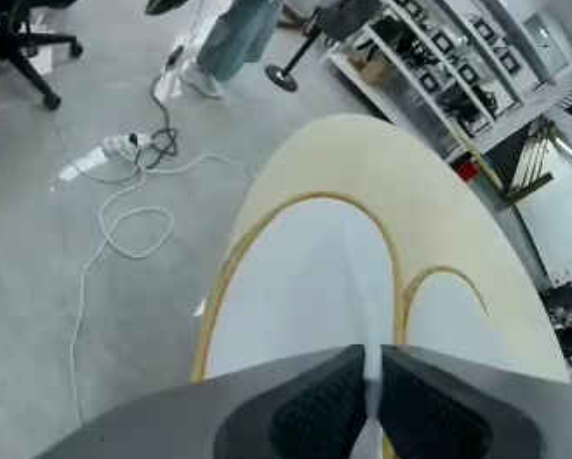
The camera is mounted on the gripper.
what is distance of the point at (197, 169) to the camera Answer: 118.5cm.
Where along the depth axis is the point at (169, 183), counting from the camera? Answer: 108.6cm.
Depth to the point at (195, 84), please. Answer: 142.1cm.
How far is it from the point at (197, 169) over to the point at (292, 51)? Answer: 203.9cm.
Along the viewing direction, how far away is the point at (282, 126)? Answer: 170.5cm.
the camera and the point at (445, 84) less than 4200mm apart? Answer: Yep.
